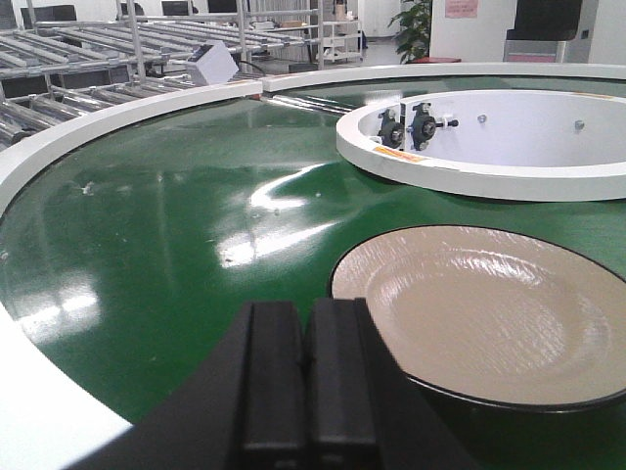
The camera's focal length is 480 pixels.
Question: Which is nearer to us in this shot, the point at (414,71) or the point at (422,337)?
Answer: the point at (422,337)

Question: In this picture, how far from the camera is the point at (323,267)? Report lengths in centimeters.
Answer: approximately 46.4 cm

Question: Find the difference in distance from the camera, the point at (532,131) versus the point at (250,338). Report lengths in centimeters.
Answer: approximately 95.7 cm

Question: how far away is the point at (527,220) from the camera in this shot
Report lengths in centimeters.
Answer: approximately 54.7 cm

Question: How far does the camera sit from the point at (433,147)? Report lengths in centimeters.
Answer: approximately 107.9 cm

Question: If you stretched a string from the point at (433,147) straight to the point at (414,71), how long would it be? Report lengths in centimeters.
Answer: approximately 54.1 cm

